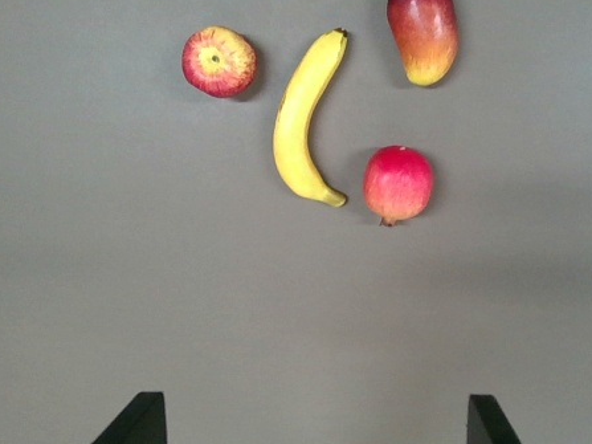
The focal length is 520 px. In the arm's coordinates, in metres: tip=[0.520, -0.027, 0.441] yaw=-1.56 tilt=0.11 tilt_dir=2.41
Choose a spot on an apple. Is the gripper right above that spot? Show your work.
Apple: pixel (219, 58)
Going straight down, the gripper lands at: (368, 216)
Gap right in the image: about -0.146 m
Gap up in the image: about 0.172 m
Image right, in the arm's axes = (cos(yaw), sin(yaw)) = (cos(-1.56), sin(-1.56)) = (0.011, -1.000)
Image up, in the arm's axes = (-sin(yaw), cos(yaw)) = (1.000, 0.011)
Move = gap right * image right + gap up * image up = -0.146 * (0.011, -1.000) + 0.172 * (1.000, 0.011) = (0.170, 0.148) m
Target = tip + move = (0.520, -0.027) + (0.170, 0.148) = (0.690, 0.121) m
Length of the move = sqrt(0.170^2 + 0.148^2) = 0.225 m
Lined up (within 0.02 m)? 0.225 >= 0.02, so no
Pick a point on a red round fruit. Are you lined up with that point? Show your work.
Red round fruit: pixel (399, 174)
Going straight down, the gripper lands at: (368, 216)
Gap right in the image: about 0.036 m
Gap up in the image: about 0.054 m
Image right, in the arm's axes = (cos(yaw), sin(yaw)) = (cos(-1.56), sin(-1.56)) = (0.011, -1.000)
Image up, in the arm's axes = (-sin(yaw), cos(yaw)) = (1.000, 0.011)
Move = gap right * image right + gap up * image up = 0.036 * (0.011, -1.000) + 0.054 * (1.000, 0.011) = (0.054, -0.035) m
Target = tip + move = (0.520, -0.027) + (0.054, -0.035) = (0.574, -0.062) m
Length of the move = sqrt(0.054^2 + (-0.035)^2) = 0.064 m
Lined up (within 0.02 m)? 0.064 >= 0.02, so no
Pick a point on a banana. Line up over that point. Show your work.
Banana: pixel (313, 74)
Going straight down, the gripper lands at: (368, 216)
Gap right in the image: about -0.054 m
Gap up in the image: about 0.157 m
Image right, in the arm's axes = (cos(yaw), sin(yaw)) = (cos(-1.56), sin(-1.56)) = (0.011, -1.000)
Image up, in the arm's axes = (-sin(yaw), cos(yaw)) = (1.000, 0.011)
Move = gap right * image right + gap up * image up = -0.054 * (0.011, -1.000) + 0.157 * (1.000, 0.011) = (0.156, 0.056) m
Target = tip + move = (0.520, -0.027) + (0.156, 0.056) = (0.676, 0.029) m
Length of the move = sqrt(0.156^2 + 0.056^2) = 0.166 m
Lined up before the move (within 0.02 m)? 0.166 >= 0.02, so no
